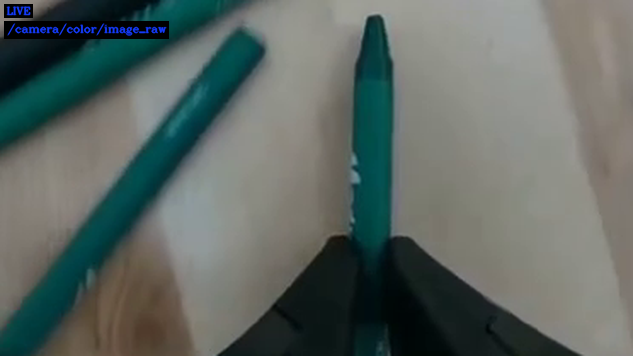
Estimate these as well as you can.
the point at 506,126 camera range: 105mm
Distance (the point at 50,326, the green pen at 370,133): 67mm
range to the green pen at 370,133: 97mm
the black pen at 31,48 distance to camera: 96mm
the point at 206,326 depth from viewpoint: 102mm
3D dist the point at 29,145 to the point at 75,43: 20mm
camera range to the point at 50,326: 99mm
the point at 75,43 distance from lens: 98mm
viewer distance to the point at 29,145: 99mm
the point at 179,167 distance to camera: 100mm
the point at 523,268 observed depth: 106mm
